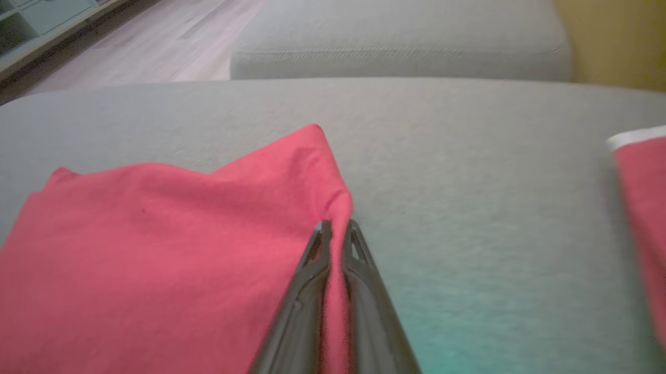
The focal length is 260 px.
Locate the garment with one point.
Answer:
(156, 250)

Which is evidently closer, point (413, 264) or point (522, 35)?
point (413, 264)

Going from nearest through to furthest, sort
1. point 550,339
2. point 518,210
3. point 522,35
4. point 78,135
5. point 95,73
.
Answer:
point 550,339
point 518,210
point 78,135
point 522,35
point 95,73

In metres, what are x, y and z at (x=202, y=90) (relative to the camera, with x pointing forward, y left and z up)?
(0.283, 0.146, 0.131)

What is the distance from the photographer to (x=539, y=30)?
1.103 ft

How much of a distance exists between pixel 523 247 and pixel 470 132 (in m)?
0.09

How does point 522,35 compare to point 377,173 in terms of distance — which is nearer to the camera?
point 377,173

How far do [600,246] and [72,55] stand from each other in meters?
2.63

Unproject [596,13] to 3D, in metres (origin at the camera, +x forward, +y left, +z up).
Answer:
(0.341, -0.381, 0.281)

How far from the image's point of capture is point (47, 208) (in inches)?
5.32

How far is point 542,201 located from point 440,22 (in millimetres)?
339

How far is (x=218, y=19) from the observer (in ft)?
5.15

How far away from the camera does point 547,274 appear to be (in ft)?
0.39

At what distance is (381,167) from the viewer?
6.74 inches

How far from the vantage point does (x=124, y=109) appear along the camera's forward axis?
0.916ft

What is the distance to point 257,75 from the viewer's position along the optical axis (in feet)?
1.38

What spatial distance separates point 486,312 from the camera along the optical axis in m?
0.11

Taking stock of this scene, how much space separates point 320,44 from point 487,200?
1.171 ft
